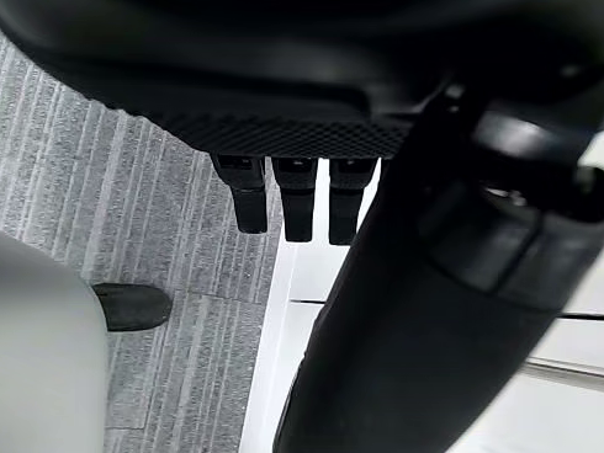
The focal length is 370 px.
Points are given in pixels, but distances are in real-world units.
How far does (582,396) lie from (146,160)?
23.71 inches

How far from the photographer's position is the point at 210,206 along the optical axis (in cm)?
61.9

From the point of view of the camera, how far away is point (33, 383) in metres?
0.188

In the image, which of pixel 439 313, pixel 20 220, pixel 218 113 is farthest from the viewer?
pixel 20 220

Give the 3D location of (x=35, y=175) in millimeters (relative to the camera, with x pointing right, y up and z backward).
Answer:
(-372, 69, -540)

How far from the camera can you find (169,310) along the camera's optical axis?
1.863ft

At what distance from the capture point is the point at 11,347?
18.5 cm

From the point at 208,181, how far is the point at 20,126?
26.0 centimetres

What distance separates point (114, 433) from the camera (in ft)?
1.684

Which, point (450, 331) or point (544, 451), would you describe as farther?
point (544, 451)

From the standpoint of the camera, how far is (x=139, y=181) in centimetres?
58.8

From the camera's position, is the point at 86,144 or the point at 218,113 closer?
the point at 218,113

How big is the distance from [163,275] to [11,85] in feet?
1.087

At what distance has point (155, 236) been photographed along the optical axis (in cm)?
58.2

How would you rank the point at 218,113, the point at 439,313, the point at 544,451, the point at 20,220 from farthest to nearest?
the point at 20,220, the point at 544,451, the point at 218,113, the point at 439,313

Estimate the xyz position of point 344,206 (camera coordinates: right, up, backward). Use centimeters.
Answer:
(1.7, 0.8, -14.3)

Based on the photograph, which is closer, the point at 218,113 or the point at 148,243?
the point at 218,113

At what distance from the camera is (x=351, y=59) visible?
47 mm

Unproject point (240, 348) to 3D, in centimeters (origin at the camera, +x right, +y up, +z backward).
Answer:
(-10.1, -20.5, -59.8)

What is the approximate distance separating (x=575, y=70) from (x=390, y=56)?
23 millimetres

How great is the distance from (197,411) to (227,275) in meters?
0.221

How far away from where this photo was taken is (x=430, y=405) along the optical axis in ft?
0.164

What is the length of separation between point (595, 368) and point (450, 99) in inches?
7.09
